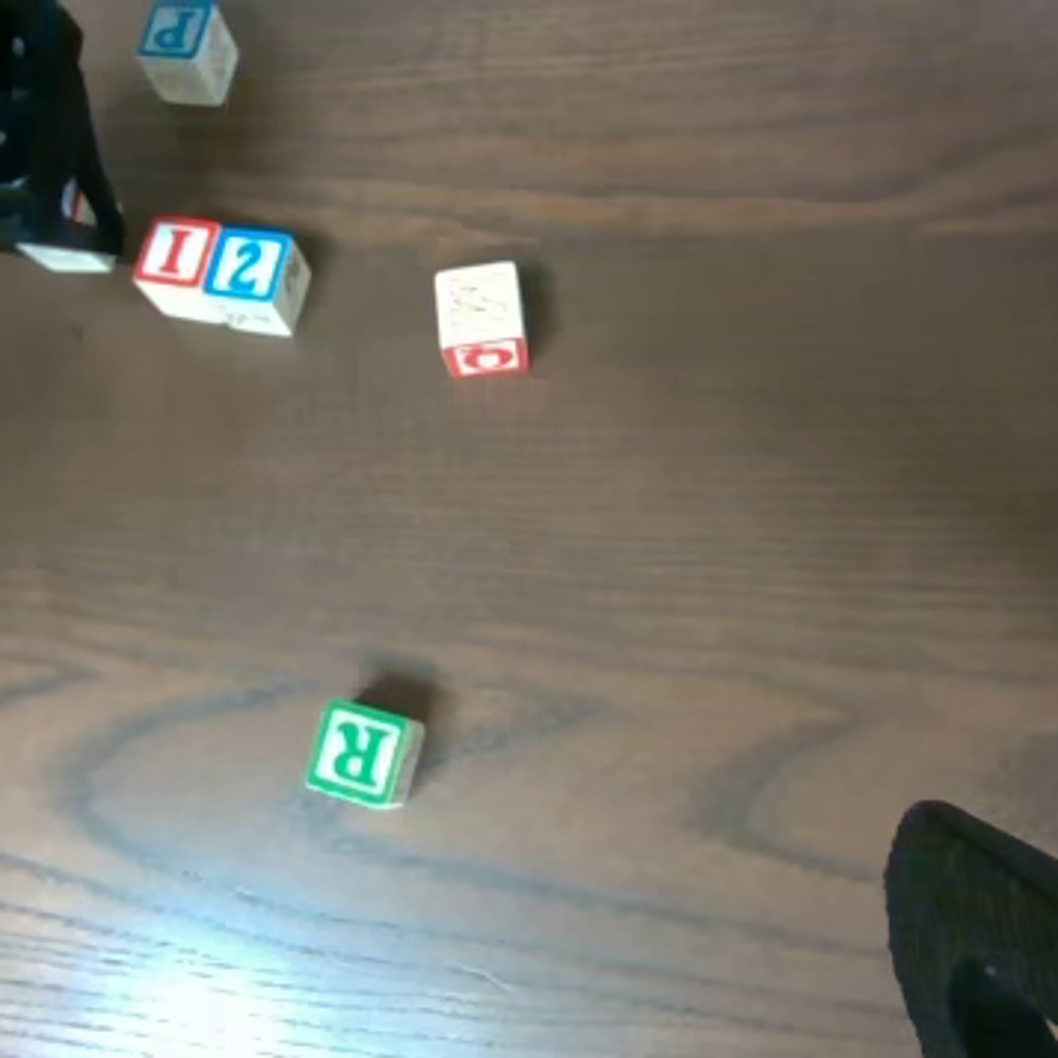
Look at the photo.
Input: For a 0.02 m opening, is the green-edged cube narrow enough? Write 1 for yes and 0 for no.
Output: 0
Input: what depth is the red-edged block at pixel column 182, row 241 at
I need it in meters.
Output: 0.376 m
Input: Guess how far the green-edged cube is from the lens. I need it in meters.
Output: 0.313 m
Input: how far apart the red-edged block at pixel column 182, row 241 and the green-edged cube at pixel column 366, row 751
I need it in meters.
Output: 0.209 m
